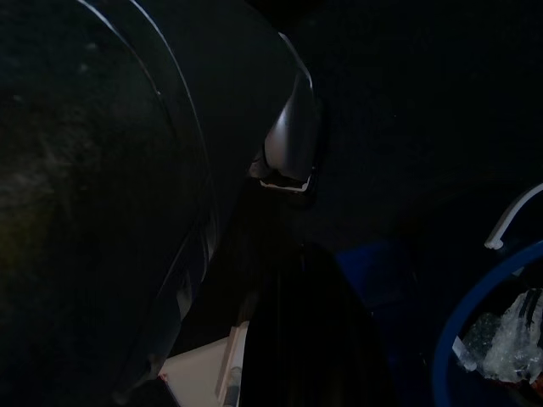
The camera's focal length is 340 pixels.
pixel (491,16) z distance from camera	0.47 m
pixel (506,349) z distance from camera	0.37 m
pixel (414,140) z distance from camera	0.54 m
pixel (110,197) z distance from camera	0.09 m
pixel (470,59) z distance from camera	0.49 m
pixel (426,19) z distance from camera	0.49 m
viewer distance to pixel (495,78)	0.49 m
